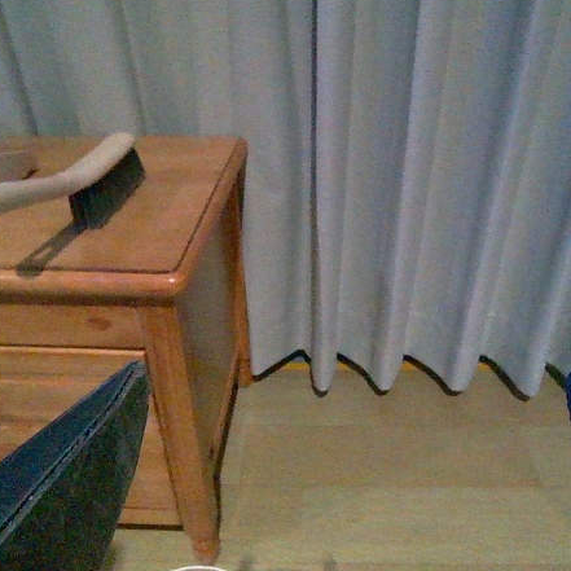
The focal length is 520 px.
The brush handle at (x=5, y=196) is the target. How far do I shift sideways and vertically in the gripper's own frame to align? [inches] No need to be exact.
10 in left, then 3 in down
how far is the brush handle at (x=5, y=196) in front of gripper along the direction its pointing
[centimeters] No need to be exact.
30 cm
